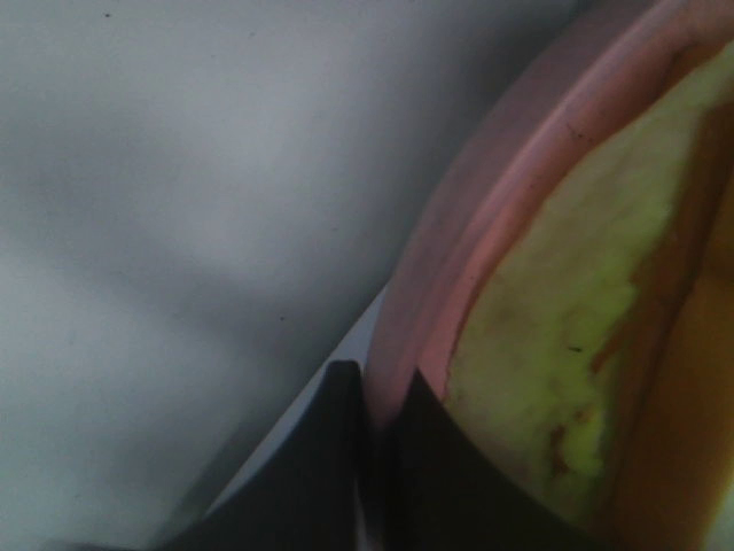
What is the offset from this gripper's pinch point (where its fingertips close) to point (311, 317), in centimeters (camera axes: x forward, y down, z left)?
(9.0, -0.8, 2.1)

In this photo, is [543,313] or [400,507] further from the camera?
[543,313]

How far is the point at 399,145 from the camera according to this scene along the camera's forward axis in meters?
0.20

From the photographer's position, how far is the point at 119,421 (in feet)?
0.64

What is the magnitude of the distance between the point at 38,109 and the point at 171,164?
36mm

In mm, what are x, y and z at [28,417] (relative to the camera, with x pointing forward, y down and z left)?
(183, 52, 107)

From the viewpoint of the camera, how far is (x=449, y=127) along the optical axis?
0.20m

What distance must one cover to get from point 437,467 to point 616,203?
0.202 ft

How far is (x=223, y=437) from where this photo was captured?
0.705 feet

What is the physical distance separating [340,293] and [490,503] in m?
0.15

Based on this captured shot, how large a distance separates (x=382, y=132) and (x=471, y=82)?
1.45 inches

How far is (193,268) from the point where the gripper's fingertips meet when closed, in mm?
90

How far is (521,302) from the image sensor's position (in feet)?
0.37

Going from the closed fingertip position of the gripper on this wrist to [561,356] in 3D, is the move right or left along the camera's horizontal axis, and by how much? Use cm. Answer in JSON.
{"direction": "right", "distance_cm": 3.9}

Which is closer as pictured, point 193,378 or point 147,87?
point 147,87

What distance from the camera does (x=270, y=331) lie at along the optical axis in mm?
206

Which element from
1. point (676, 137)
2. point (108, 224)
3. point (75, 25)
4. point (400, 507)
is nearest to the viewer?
point (400, 507)

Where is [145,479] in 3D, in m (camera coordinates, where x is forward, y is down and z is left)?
(0.208, 0.081, 0.080)

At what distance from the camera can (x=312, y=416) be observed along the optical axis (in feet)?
0.30

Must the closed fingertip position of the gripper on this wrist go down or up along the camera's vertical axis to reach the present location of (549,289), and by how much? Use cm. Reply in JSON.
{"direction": "up", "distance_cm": 2.4}

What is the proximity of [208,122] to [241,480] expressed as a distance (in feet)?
0.46

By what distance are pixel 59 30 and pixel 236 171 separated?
0.06 metres

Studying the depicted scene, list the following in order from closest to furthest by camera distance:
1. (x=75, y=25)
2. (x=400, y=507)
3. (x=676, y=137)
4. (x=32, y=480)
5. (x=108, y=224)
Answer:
1. (x=400, y=507)
2. (x=676, y=137)
3. (x=75, y=25)
4. (x=108, y=224)
5. (x=32, y=480)

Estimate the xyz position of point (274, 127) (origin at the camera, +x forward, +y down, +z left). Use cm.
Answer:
(18.0, -3.9, 2.9)

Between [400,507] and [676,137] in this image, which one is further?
[676,137]

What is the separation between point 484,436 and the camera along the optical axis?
4.77 inches

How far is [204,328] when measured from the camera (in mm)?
195
